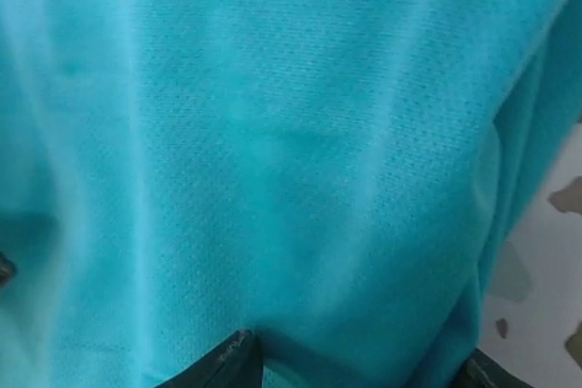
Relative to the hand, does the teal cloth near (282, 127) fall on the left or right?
left

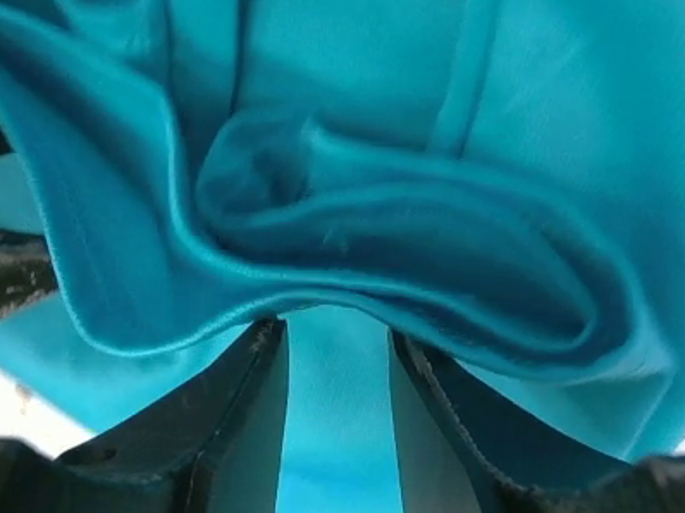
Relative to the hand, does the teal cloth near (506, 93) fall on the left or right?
right

